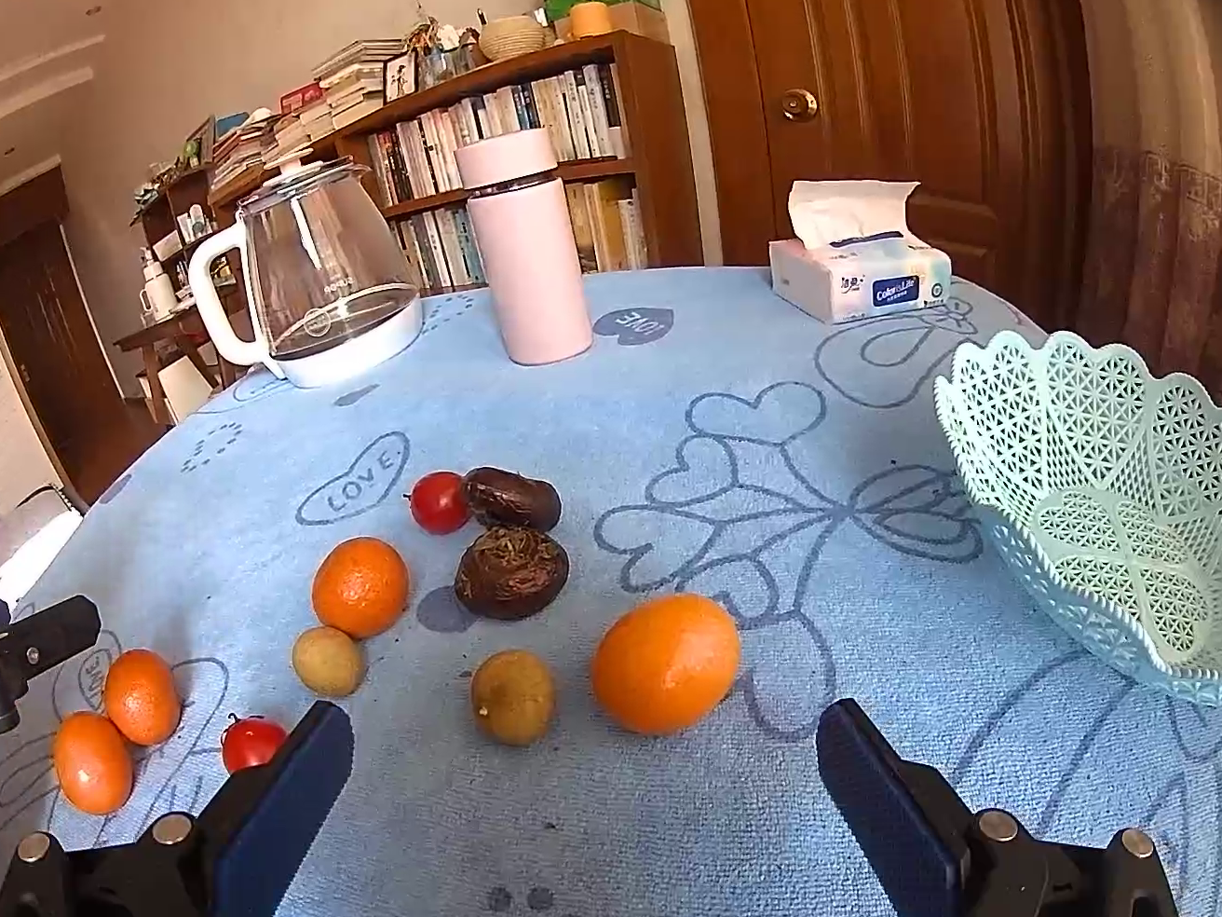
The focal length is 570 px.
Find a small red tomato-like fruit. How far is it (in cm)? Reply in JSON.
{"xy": [438, 504], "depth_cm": 24.8}
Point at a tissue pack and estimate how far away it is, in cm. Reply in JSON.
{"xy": [852, 260], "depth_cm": 34.3}
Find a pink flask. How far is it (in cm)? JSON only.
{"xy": [521, 214], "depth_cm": 31.9}
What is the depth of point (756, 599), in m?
0.197
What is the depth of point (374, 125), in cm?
106.8
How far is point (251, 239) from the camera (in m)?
0.385
